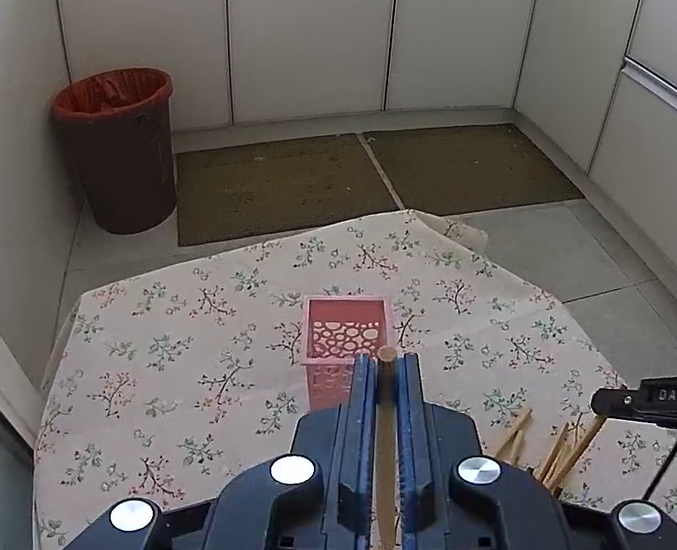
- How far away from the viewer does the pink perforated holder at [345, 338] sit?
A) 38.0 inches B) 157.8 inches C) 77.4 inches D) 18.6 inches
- D
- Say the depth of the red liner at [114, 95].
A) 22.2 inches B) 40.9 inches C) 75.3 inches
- B
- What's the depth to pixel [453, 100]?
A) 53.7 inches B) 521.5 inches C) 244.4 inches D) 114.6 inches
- A
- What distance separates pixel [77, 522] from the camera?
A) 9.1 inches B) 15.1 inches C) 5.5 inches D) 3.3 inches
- B
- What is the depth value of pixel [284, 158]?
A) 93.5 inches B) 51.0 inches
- B
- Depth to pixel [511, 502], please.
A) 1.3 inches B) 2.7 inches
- B
